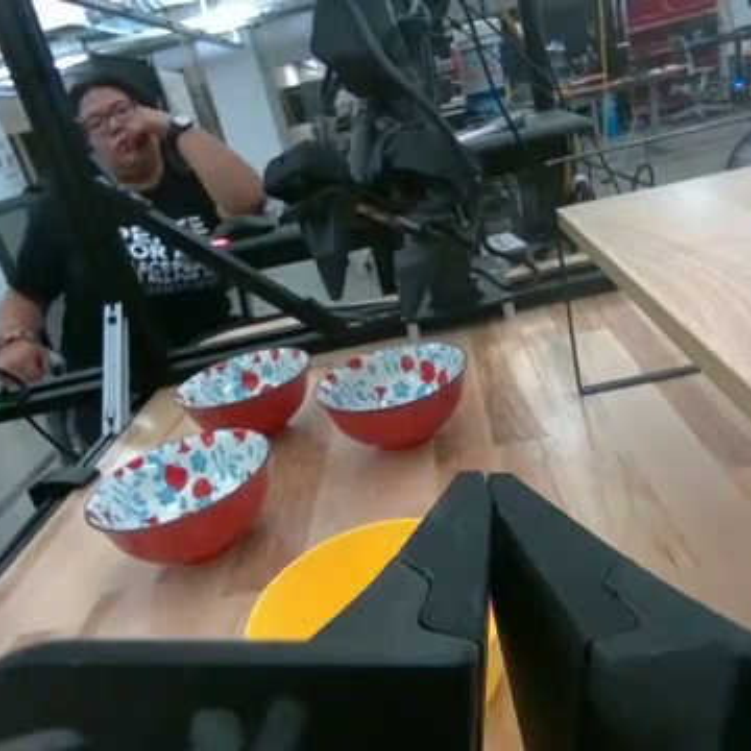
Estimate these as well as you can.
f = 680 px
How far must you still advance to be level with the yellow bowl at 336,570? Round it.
19 centimetres
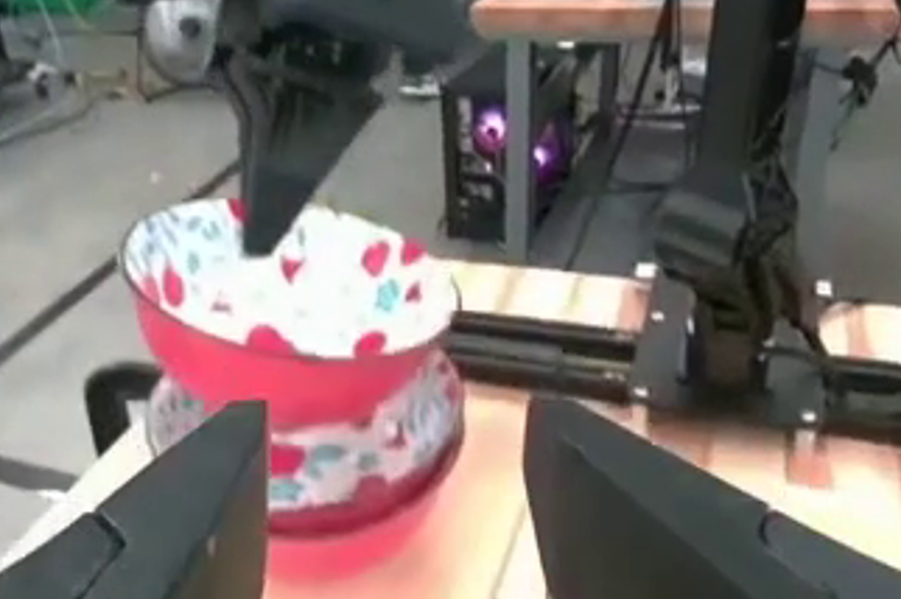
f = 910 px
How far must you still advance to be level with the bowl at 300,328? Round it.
24 centimetres
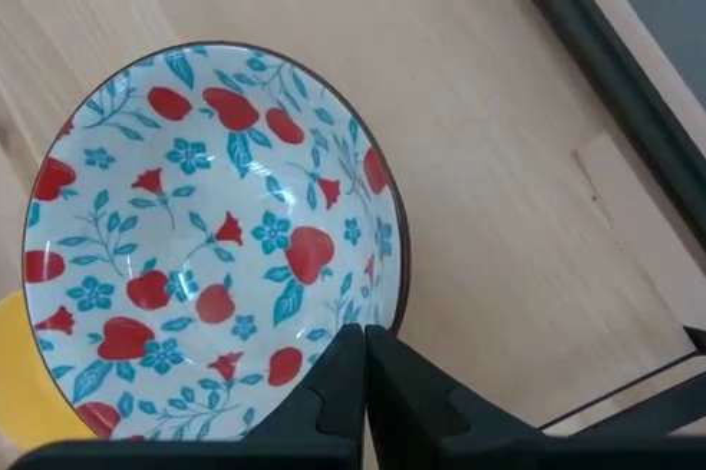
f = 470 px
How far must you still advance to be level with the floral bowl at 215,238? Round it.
6 centimetres
